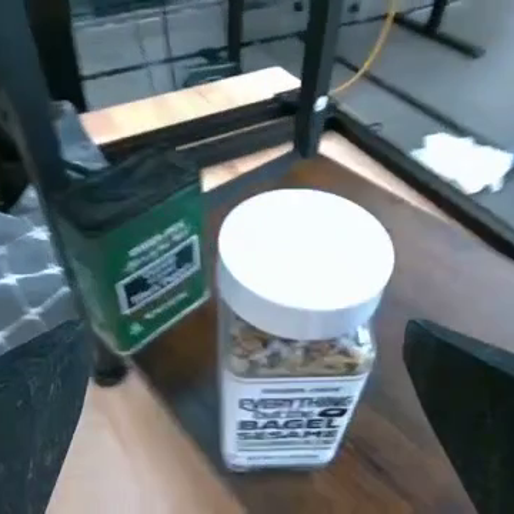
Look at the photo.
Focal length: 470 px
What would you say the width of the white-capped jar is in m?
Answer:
Probably around 0.043m.
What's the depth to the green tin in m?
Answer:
About 0.194m.
